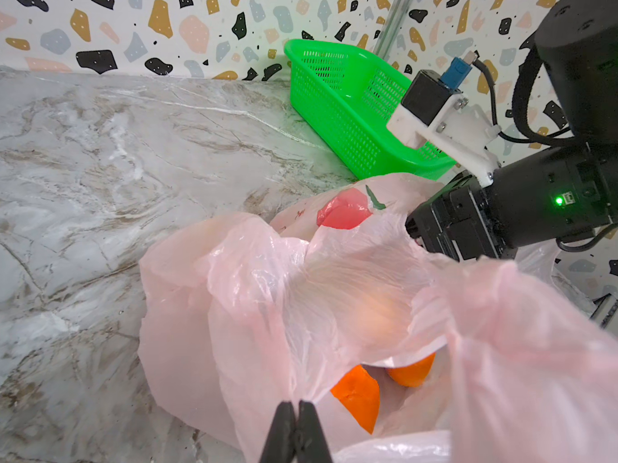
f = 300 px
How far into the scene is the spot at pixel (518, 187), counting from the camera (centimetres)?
20.0 centimetres.
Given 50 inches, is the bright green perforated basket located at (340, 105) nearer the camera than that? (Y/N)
Y.
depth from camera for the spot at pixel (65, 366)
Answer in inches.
9.2 inches.
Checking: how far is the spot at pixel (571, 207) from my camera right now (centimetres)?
18.2 centimetres.
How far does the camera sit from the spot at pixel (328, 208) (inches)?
11.1 inches.
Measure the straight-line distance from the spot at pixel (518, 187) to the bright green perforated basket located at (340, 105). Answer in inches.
14.0 inches.
